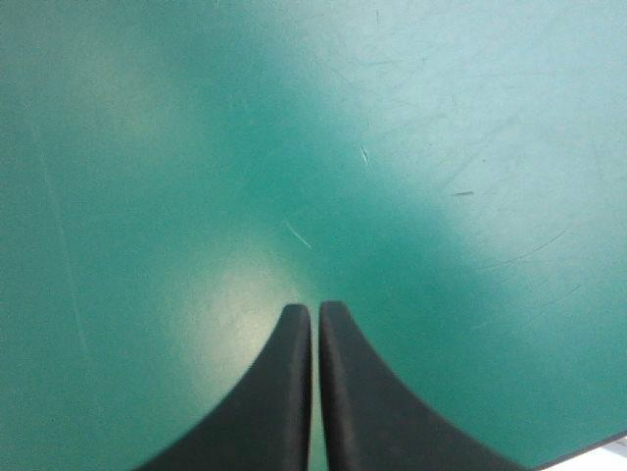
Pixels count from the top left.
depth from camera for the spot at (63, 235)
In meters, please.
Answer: Approx. 0.286 meters
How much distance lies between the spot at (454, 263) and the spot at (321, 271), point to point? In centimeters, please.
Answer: Approx. 6.5 centimeters
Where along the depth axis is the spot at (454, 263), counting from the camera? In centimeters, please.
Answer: Approx. 23.4 centimeters
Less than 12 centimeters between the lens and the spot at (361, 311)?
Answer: No
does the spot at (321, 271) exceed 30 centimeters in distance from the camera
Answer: No
